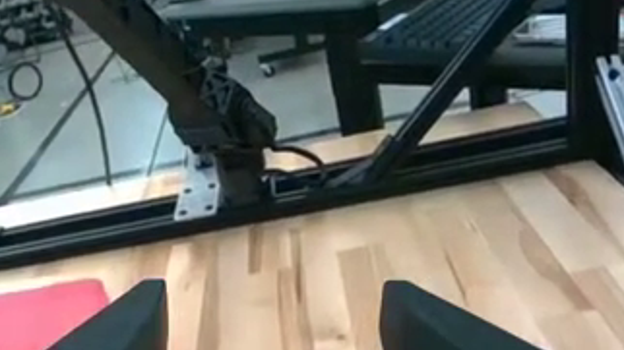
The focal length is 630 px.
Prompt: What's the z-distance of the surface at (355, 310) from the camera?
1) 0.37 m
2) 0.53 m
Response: 2

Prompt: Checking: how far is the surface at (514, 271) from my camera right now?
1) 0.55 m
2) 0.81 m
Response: 1

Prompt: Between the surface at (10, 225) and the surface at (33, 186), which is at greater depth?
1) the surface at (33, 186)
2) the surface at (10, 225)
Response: 1

